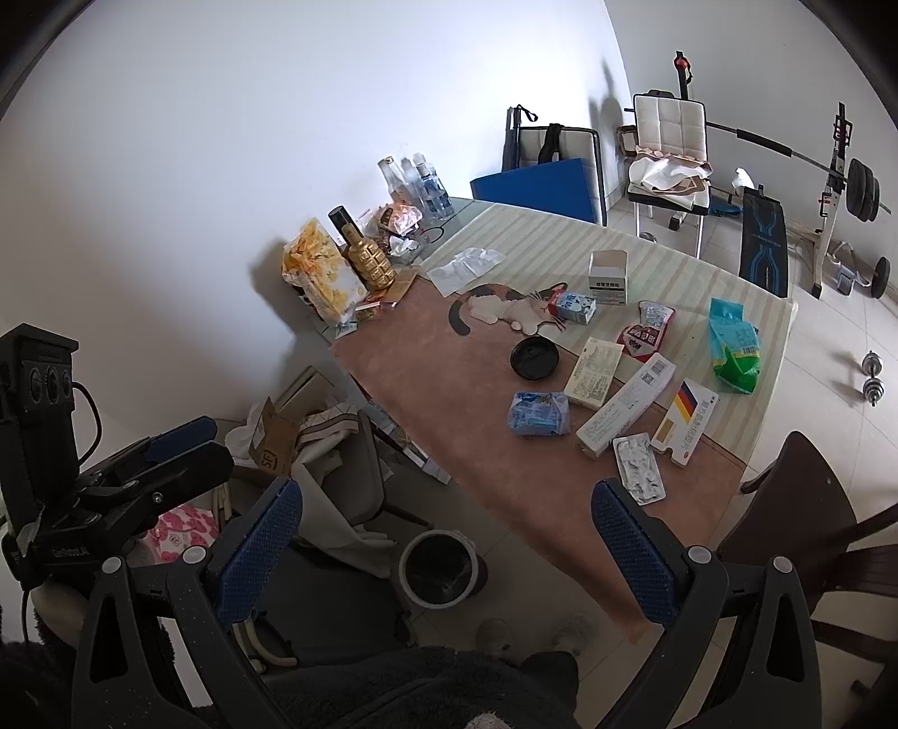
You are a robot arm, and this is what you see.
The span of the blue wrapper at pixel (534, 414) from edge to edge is 10.1 cm.
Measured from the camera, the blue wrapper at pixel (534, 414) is 54.9 cm away.
